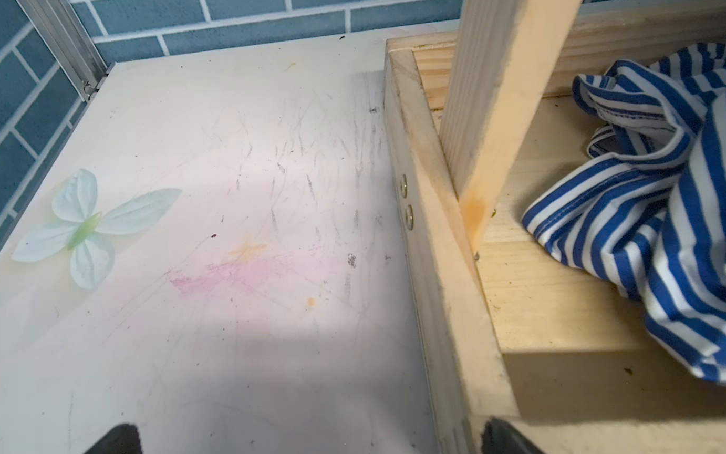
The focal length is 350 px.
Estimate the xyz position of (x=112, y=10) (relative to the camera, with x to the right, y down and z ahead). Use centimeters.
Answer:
(-27.3, -22.0, 34.4)

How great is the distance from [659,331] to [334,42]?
31.2cm

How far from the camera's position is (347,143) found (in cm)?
26.2

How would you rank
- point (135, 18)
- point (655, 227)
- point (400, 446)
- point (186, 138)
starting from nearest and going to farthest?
point (400, 446)
point (655, 227)
point (186, 138)
point (135, 18)

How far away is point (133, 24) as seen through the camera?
0.358 meters

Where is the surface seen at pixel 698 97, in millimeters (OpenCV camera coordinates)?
(159, -59, 199)

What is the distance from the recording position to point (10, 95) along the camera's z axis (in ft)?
0.930

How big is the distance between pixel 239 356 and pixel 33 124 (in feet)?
1.116

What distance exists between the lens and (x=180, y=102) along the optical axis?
11.85 inches

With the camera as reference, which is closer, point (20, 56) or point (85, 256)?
point (85, 256)

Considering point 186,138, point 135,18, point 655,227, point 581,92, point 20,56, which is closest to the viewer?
point 655,227

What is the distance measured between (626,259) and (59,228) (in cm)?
33.3

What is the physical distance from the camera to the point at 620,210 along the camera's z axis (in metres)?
0.186

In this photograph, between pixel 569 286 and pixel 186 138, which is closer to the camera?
pixel 569 286

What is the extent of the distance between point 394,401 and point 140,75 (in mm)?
366

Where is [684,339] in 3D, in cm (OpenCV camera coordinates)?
(12.1, 4.0, 15.6)

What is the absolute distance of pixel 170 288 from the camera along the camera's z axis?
19.4 centimetres

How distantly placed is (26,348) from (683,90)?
370mm

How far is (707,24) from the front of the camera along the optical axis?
242 millimetres

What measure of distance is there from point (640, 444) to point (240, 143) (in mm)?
261

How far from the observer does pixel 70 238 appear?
215 millimetres

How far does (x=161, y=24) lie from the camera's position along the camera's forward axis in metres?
0.362
